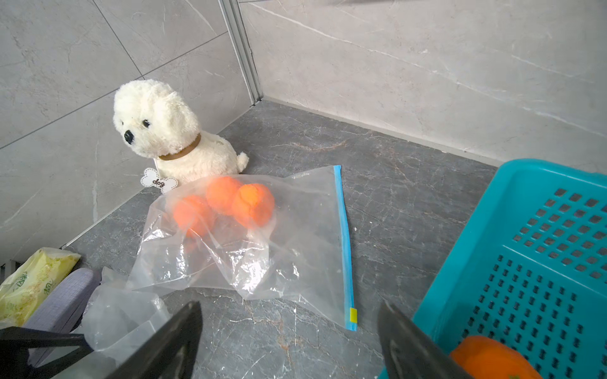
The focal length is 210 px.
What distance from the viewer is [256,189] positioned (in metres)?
0.346

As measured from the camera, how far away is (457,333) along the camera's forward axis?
0.758ft

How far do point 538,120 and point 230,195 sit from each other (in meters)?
0.469

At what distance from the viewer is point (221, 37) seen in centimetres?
58.2

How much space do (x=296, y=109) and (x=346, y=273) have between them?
17.34 inches

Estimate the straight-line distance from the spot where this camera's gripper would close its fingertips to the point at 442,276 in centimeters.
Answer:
14.8

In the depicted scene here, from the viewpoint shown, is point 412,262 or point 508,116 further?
point 508,116

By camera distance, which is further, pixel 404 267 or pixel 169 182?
pixel 169 182

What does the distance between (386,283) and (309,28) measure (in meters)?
0.493

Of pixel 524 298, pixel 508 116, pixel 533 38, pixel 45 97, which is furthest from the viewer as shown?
pixel 45 97

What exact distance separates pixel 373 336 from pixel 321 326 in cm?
6.1

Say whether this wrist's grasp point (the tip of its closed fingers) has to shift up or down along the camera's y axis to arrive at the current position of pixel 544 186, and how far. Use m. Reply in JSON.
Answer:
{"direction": "up", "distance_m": 0.054}

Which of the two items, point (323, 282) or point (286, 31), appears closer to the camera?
point (323, 282)

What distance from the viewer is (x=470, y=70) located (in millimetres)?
325

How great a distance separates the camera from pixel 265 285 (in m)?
0.308

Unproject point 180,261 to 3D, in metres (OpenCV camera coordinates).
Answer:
(-0.163, 0.096, 0.307)

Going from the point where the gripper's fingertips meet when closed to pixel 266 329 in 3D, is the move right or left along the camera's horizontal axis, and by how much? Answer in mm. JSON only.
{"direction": "left", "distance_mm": 35}

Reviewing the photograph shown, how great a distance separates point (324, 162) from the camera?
44.3cm

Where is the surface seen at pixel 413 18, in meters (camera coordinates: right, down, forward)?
(0.191, -0.254, 0.338)

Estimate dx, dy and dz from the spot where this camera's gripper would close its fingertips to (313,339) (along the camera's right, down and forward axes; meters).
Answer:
(0.024, 0.119, 0.162)

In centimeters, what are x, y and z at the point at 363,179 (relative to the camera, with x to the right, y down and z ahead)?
(12.9, -1.7, 39.3)

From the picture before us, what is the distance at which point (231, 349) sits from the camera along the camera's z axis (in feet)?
0.878

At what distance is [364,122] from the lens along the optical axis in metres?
0.518

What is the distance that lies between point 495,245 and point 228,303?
36.5 cm

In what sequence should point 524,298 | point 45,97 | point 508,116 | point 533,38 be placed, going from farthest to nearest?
point 45,97 → point 508,116 → point 533,38 → point 524,298

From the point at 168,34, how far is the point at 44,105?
282 millimetres

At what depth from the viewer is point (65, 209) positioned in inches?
19.35
